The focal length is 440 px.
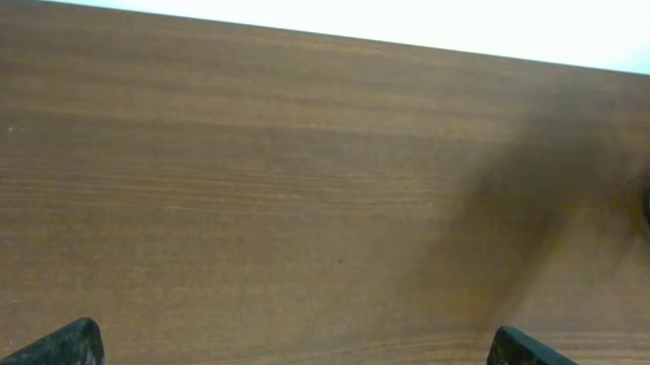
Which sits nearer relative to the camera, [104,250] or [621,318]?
[104,250]

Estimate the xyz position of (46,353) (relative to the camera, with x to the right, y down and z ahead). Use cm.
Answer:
(-4.8, 3.0, 7.2)

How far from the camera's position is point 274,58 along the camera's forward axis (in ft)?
1.761

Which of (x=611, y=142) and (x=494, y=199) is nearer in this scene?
(x=494, y=199)

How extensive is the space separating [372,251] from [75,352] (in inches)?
15.51

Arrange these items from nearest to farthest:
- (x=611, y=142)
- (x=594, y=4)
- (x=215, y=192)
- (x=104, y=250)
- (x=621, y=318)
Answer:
(x=104, y=250)
(x=215, y=192)
(x=621, y=318)
(x=594, y=4)
(x=611, y=142)

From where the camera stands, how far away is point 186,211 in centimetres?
42.2

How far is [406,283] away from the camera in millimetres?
454

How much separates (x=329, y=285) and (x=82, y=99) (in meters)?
0.318

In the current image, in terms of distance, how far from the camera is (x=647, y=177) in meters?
0.633

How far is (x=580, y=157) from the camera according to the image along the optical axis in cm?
61.2

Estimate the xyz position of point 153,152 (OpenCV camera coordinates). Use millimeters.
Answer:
(-176, -31, 440)

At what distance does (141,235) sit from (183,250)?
0.041 meters

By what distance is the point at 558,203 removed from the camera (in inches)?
22.15

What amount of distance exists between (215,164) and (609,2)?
1.777 ft

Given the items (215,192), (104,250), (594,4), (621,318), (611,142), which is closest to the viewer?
(104,250)

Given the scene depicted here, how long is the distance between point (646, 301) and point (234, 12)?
60.7cm

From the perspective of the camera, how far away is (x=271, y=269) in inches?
16.58

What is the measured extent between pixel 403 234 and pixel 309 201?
0.358 feet

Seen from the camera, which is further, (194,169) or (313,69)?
(313,69)

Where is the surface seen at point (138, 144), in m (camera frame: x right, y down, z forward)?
(-0.191, -0.039, 0.438)

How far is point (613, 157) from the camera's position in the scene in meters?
0.631

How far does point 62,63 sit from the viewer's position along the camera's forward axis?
453mm
